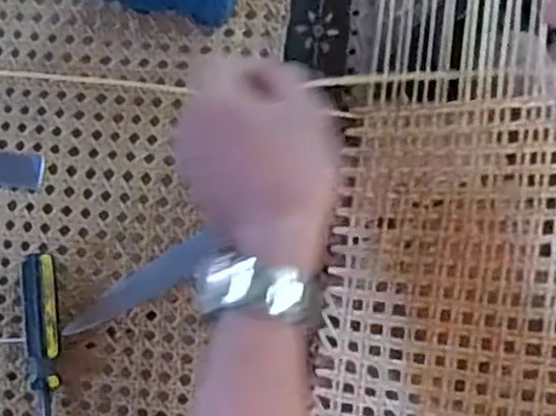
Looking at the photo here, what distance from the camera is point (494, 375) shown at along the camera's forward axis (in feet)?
1.333

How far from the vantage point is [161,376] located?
44.3cm

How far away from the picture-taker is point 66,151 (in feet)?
1.534

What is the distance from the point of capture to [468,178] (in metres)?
0.433

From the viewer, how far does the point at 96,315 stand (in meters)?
0.450

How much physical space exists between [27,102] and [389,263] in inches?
10.18

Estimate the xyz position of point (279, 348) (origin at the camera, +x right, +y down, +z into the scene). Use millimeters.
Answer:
(0, 66, 334)

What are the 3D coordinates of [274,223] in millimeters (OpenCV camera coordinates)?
(-2, 8, 358)

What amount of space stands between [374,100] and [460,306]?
0.138 metres

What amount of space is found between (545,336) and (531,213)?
2.66 inches

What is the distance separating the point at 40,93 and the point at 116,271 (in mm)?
131

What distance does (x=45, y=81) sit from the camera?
1.552 feet

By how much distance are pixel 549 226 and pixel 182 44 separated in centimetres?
24.9

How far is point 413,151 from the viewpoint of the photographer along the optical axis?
17.75 inches

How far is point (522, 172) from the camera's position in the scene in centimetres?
42.1

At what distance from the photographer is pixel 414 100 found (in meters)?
0.457

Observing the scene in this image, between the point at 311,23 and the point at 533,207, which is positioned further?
the point at 311,23

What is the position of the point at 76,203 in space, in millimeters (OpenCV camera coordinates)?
(-133, -3, 463)

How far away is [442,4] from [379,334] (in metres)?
0.201
